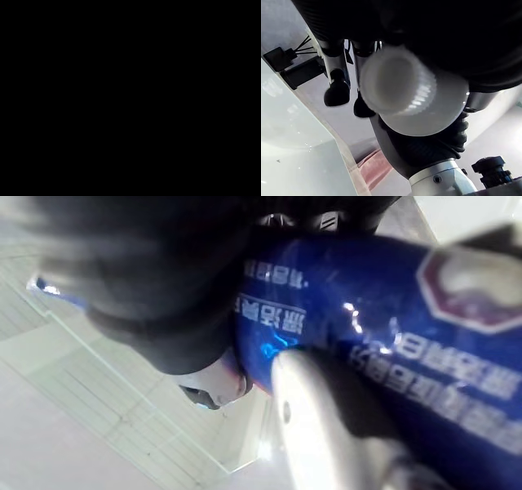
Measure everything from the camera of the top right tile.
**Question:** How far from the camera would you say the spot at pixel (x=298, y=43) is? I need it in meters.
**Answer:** ~0.388 m

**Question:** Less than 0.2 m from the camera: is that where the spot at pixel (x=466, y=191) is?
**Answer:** yes

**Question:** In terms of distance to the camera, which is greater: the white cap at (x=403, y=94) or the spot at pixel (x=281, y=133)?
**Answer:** the spot at pixel (x=281, y=133)

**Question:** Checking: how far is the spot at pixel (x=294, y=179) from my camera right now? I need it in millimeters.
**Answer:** ~289 mm

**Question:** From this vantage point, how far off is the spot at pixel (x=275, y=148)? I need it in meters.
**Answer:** ~0.302 m

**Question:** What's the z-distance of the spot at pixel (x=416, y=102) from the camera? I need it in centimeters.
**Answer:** ~6.5 cm

